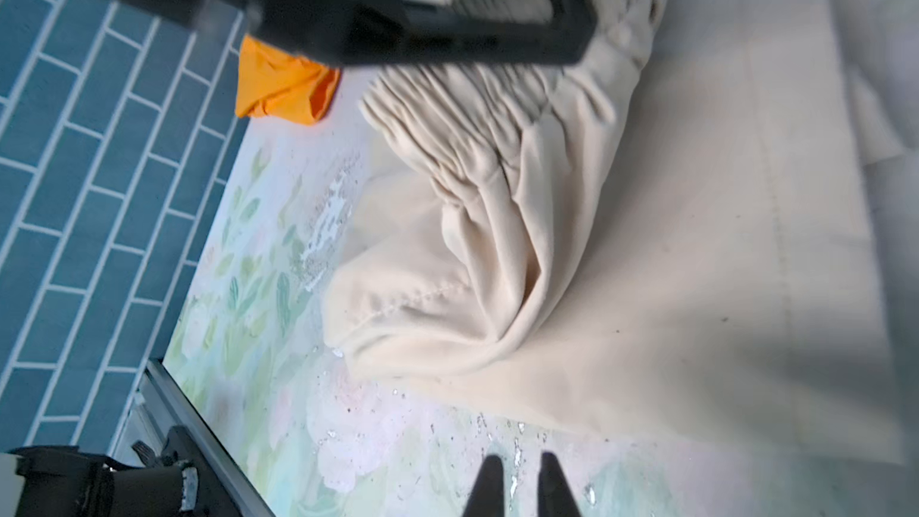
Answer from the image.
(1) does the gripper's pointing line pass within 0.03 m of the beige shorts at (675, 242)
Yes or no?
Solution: no
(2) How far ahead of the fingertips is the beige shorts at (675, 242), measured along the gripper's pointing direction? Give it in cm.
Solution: The beige shorts at (675, 242): 8.3 cm.
